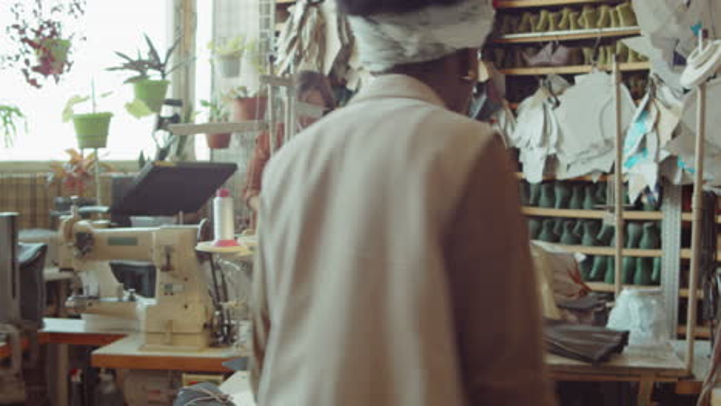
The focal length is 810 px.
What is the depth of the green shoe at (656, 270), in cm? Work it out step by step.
Edge pixels: (657, 257), (655, 283)
Real span parallel to the image plane ≈ 15.4 cm
Apparent span = √((657 - 655)² + (283 - 257)²) = 26 px
Distance from the camera = focal length · real span / apparent span = 810 · 15.4 / 26 = 479.8 cm
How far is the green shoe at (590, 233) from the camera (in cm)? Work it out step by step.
Edge pixels: (589, 221), (589, 246)
Real span parallel to the image plane ≈ 15.1 cm
Apparent span = 246 - 221 = 25 px
Distance from the camera = focal length · real span / apparent span = 810 · 15.1 / 25 = 489.2 cm
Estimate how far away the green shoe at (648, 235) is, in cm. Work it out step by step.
Edge pixels: (649, 221), (649, 249)
Real span parallel to the image plane ≈ 16.0 cm
Apparent span = 249 - 221 = 28 px
Distance from the camera = focal length · real span / apparent span = 810 · 16.0 / 28 = 462.9 cm
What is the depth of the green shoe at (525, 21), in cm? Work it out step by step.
Edge pixels: (526, 11), (526, 32)
Real span parallel to the image plane ≈ 12.8 cm
Apparent span = 32 - 11 = 21 px
Distance from the camera = focal length · real span / apparent span = 810 · 12.8 / 21 = 493.7 cm
